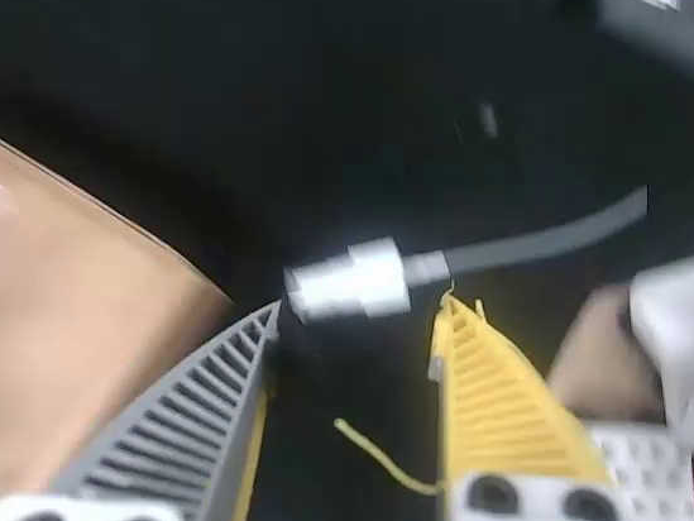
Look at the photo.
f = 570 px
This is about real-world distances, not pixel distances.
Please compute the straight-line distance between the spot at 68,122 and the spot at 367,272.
~14.7 cm
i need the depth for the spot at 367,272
~23.3 cm
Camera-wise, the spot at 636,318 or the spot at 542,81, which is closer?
the spot at 636,318
